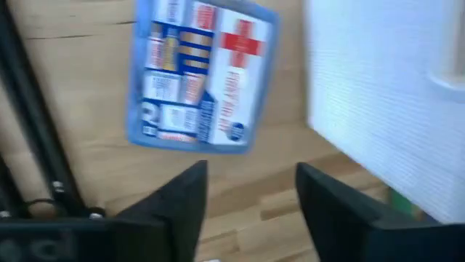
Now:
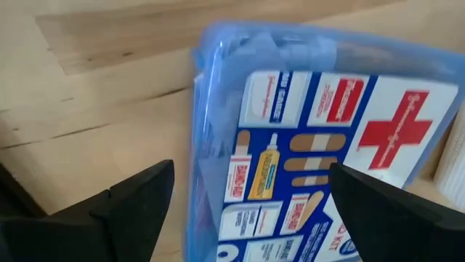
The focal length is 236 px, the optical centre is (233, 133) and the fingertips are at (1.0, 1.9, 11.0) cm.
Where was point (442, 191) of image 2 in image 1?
[313, 122]
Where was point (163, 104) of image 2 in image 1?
[121, 29]
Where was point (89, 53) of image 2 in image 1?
out of view
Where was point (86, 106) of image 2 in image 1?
[81, 22]
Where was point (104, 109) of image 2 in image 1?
[90, 25]
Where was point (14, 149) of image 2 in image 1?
[34, 40]
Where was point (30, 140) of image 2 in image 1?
[44, 36]
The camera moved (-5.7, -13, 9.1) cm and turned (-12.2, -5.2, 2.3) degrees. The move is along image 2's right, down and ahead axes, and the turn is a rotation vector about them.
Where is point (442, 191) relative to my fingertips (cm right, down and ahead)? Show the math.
Same point in image 1: (313, 122)
Lens distortion: small
Without the rotation = (313, 122) rotated by (12.2, 5.2, -2.3) degrees = (340, 65)
Disparity in y = 65 − 191 = -126 px
Pixels from centre = 65 − 133 = -68 px
Depth = (focal length × move down − pixels from centre × move ahead) / disparity = (236 × (-13) − (-68) × 9.1) / (-126) = (-3068 − (-618.8)) / (-126) = -2449.2 / (-126) = 19.4 cm
Right of the camera ≈ 17.4 cm
Down from the camera ≈ 4.8 cm
From the fingertips = (right, down, depth) − fingertips = (17.4, 4.8, 19.4) − (1.0, 1.9, 11.0) = (16.4, 2.9, 8.4) cm
Between the fingers? no
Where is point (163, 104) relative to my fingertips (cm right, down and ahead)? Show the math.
Same point in image 1: (121, 29)
Lens distortion: small
Without the rotation = (121, 29) rotated by (12.2, 5.2, -2.3) degrees = (129, -27)
Disparity in y = -27 − 104 = -131 px
Pixels from centre = -27 − 133 = -160 px
Depth = (focal length × move down − pixels from centre × move ahead) / disparity = (236 × (-13) − (-160) × 9.1) / (-131) = (-3068 − (-1456)) / (-131) = -1612 / (-131) = 12.3 cm
Right of the camera = (x − centre x) × depth / focal length = (163 − 233) × 12.3 / 236 = -3.6 cm
Down from the camera = (y − centre y) × depth / focal length = (104 − 133) × 12.3 / 236 = -1.5 cm
From the fingertips = (right, down, depth) − fingertips = (-3.6, -1.5, 12.3) − (1.0, 1.9, 11.0) = (-4.6, -3.4, 1.3) cm
Between the fingers? no
